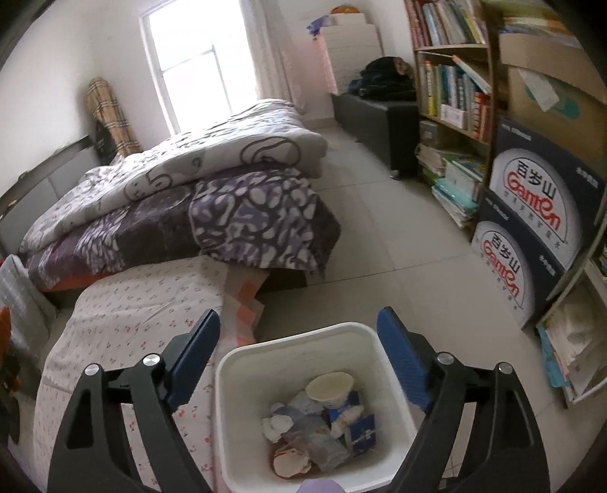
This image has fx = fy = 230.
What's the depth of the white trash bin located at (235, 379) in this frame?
299 millimeters
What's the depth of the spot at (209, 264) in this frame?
480 millimeters
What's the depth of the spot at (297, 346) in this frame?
304 millimeters
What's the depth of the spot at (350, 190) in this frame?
1086 millimeters
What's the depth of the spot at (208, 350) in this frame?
97 millimeters
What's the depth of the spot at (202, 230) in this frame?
485 millimeters
